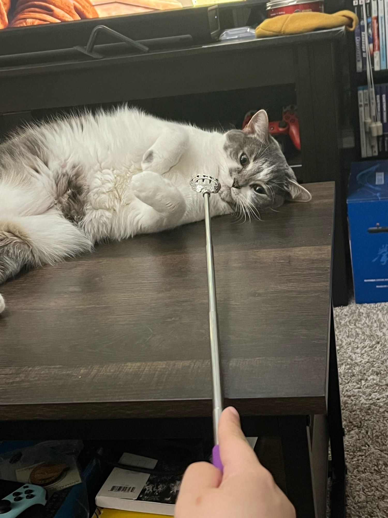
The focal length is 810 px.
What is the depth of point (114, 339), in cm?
98.4
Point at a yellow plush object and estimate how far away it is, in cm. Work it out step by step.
Location: (306, 23)
Edges: (256, 28), (357, 18)
Apparent span = √((357 - 256)² + (28 - 18)²) = 101 px
Real span ≈ 20.6 cm
Depth = focal length · real span / apparent span = 810 · 20.6 / 101 = 165.2 cm
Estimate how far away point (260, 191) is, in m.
1.372
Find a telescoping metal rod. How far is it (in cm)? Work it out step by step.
Location: (216, 383)
Edges: (204, 174), (218, 468)
Apparent span = √((218 - 204)² + (468 - 174)²) = 294 px
Real span ≈ 34.8 cm
Depth = focal length · real span / apparent span = 810 · 34.8 / 294 = 95.9 cm
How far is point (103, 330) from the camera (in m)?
1.000
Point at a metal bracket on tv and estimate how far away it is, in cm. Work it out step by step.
Location: (111, 33)
Edges: (74, 47), (147, 46)
Apparent span = √((147 - 74)² + (47 - 46)²) = 73 px
Real span ≈ 15.5 cm
Depth = focal length · real span / apparent span = 810 · 15.5 / 73 = 172.0 cm
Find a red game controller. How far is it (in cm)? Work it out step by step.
Location: (283, 125)
Edges: (245, 115), (298, 129)
Apparent span = √((298 - 245)² + (129 - 115)²) = 55 px
Real span ≈ 12.6 cm
Depth = focal length · real span / apparent span = 810 · 12.6 / 55 = 185.6 cm
